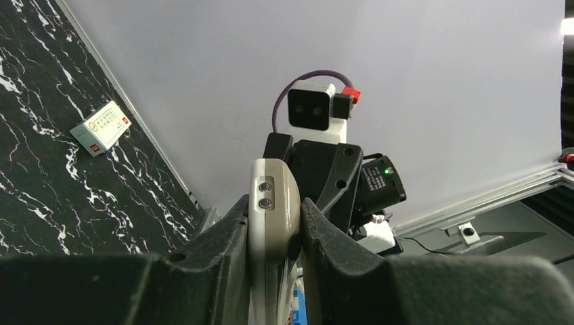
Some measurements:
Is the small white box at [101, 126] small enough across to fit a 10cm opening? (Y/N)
Y
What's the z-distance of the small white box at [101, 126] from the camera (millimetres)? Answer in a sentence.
Seen from the camera, the small white box at [101, 126] lies at a depth of 502mm.
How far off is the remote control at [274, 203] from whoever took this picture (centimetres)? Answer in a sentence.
In camera coordinates, the remote control at [274, 203] has a depth of 11.4cm.
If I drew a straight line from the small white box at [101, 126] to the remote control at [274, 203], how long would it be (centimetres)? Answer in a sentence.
The segment joining the small white box at [101, 126] and the remote control at [274, 203] has a length of 50.2cm.
